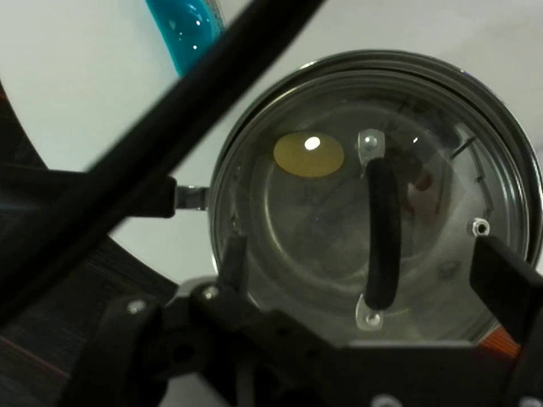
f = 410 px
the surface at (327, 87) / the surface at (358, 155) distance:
6.1 cm.
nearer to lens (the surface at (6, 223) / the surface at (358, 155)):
The surface at (358, 155).
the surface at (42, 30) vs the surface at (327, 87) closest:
The surface at (327, 87).
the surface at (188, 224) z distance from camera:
33.8 cm.
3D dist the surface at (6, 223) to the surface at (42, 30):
100.8 cm.
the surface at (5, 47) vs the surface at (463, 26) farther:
The surface at (5, 47).
